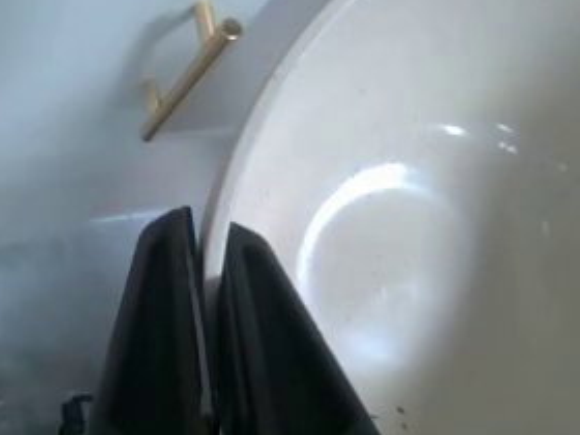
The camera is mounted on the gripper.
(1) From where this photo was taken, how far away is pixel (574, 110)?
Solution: About 20.6 cm from the camera.
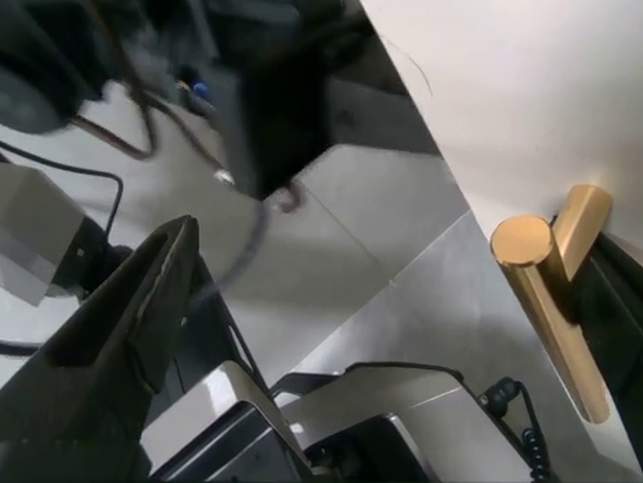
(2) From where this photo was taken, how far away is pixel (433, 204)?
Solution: About 83.2 cm from the camera.
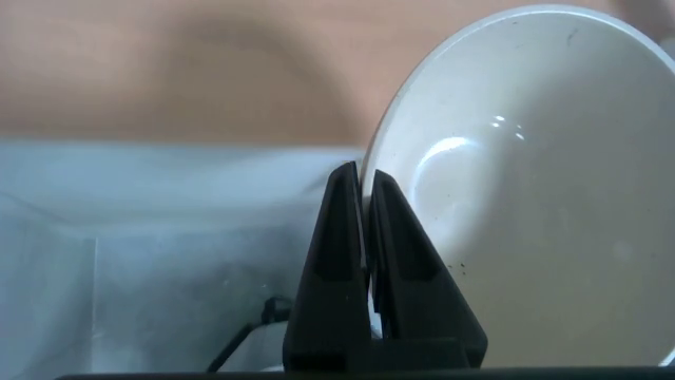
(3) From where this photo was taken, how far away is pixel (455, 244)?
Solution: About 19.9 cm from the camera.
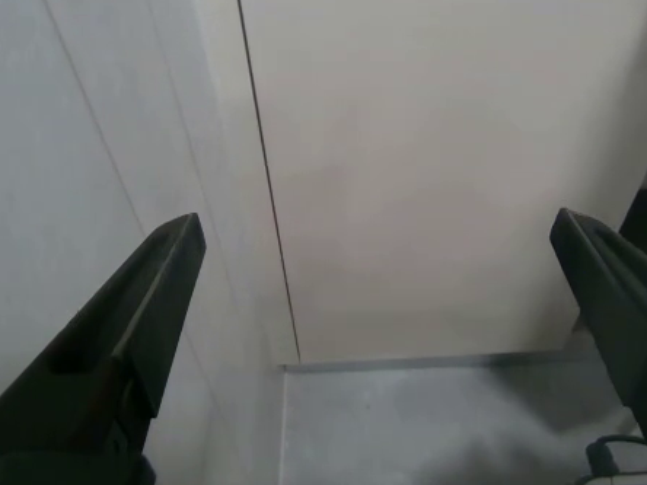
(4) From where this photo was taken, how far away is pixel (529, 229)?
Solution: About 57.5 cm from the camera.
